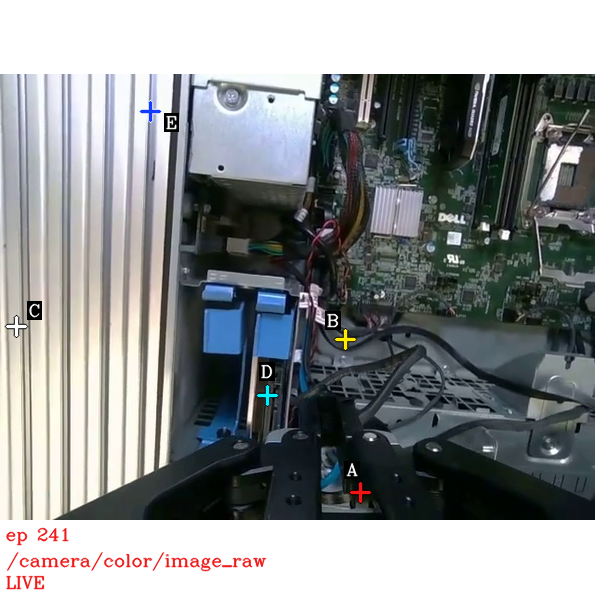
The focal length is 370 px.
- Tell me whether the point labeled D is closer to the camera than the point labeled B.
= yep
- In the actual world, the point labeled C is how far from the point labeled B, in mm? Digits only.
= 335
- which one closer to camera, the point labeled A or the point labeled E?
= point labeled A
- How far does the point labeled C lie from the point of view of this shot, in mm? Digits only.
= 368
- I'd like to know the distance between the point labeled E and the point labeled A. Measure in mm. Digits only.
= 378
